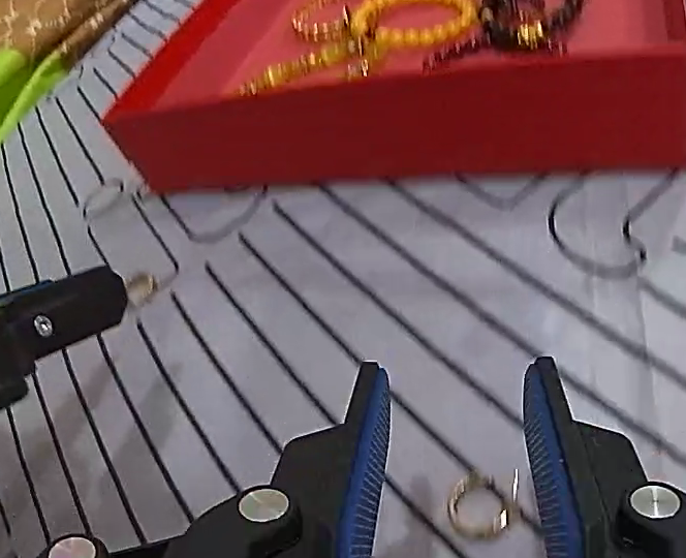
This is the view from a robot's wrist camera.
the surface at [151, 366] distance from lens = 23 centimeters
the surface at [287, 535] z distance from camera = 8 centimeters
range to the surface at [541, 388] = 11 centimeters
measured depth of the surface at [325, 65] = 32 centimeters
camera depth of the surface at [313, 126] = 23 centimeters
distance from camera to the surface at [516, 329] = 18 centimeters
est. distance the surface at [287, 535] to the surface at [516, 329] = 12 centimeters
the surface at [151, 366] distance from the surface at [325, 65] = 18 centimeters
